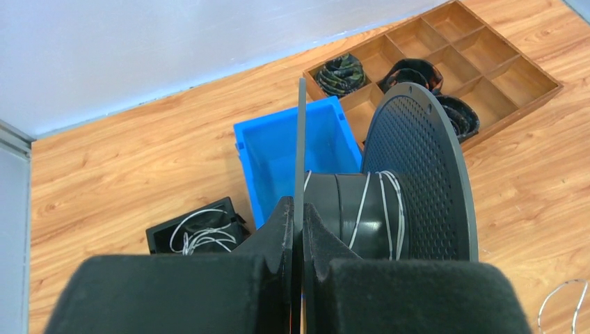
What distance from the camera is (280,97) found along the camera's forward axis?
0.571 metres

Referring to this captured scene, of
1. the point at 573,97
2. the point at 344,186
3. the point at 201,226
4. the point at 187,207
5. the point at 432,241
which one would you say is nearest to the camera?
the point at 432,241

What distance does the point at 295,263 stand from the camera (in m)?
0.082

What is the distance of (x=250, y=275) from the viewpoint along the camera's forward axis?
1.33 inches

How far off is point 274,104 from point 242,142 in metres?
0.184

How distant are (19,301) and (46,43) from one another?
398mm

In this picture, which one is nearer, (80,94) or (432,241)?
(432,241)

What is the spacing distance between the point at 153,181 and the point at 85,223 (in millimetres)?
126

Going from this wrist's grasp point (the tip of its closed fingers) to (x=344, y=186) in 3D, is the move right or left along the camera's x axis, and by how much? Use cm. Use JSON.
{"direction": "right", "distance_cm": 2.7}

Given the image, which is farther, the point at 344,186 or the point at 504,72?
the point at 504,72

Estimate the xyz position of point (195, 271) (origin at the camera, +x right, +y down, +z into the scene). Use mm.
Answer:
(-12, 11, 33)

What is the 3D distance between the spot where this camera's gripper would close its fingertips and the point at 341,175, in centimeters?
5.1

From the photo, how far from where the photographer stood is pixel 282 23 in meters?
0.556

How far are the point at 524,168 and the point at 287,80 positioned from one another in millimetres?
438

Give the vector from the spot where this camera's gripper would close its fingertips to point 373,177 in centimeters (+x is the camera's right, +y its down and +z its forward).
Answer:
(4.5, -1.4, 3.3)

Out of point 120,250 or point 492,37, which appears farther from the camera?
point 492,37

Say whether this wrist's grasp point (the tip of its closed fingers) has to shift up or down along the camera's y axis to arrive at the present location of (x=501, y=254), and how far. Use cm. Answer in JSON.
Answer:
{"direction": "down", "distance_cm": 10.4}

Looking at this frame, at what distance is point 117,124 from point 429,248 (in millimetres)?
610

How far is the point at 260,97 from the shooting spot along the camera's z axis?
57.5cm

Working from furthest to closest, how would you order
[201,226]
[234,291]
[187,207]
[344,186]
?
[187,207] → [201,226] → [344,186] → [234,291]

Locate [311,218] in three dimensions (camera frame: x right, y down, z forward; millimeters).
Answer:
(4, 19, 117)

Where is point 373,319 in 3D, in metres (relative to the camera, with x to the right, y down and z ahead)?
(0.007, 0.015, 0.030)

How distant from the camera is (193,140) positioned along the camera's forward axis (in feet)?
1.784

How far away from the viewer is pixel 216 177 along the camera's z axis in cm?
51.1

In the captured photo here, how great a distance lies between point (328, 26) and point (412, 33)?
0.557 feet

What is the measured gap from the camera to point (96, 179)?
525mm

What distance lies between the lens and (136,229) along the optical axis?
48.2cm
